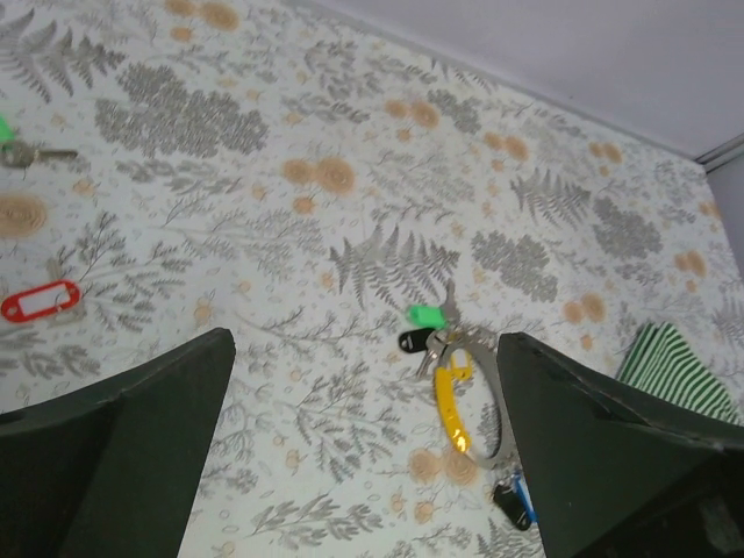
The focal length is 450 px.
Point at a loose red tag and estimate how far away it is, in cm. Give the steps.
Location: (41, 302)
Edges: (35, 287), (45, 317)
Apparent span = sqrt((45 - 35)**2 + (317 - 287)**2) = 32 px
True span ~ 2.4 cm
Depth = focal length * true span / apparent span = 450 * 2.4 / 32 = 33.8 cm
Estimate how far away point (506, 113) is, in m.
0.65
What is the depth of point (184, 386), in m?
0.11
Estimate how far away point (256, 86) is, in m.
0.48
